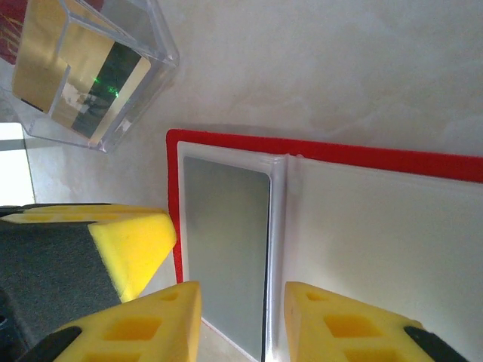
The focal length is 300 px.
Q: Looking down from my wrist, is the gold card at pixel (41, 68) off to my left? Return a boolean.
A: true
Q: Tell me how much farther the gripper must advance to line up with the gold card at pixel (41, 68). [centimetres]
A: about 10.2 cm
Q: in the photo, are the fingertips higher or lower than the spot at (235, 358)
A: higher
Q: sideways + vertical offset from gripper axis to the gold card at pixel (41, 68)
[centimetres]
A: 10.8 cm left, 6.0 cm up
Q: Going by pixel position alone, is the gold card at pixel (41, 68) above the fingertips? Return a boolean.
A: true
